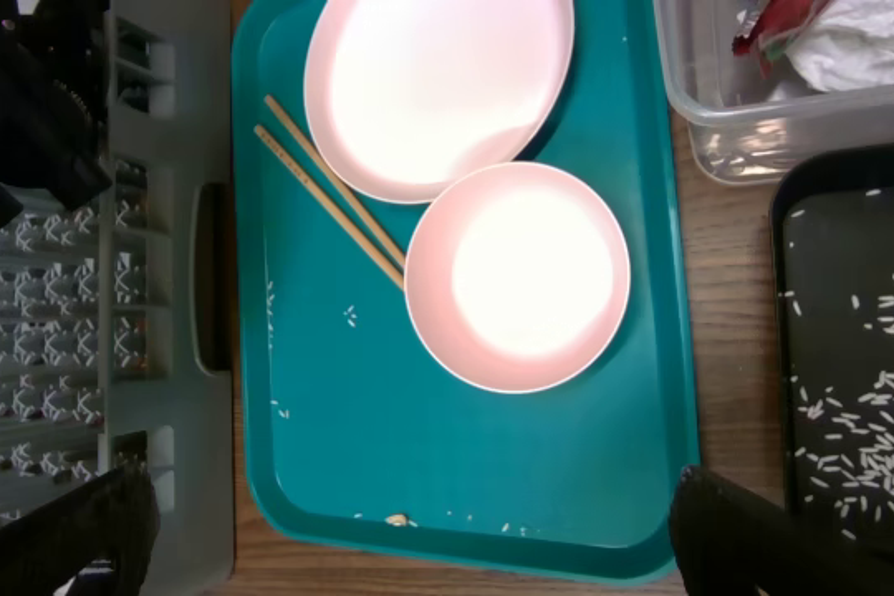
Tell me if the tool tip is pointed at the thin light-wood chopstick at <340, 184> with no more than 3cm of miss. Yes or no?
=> no
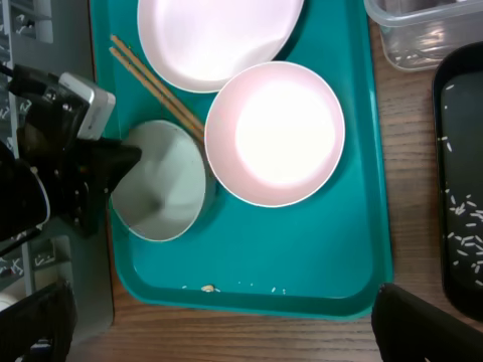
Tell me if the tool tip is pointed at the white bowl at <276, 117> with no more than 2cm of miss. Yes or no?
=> no
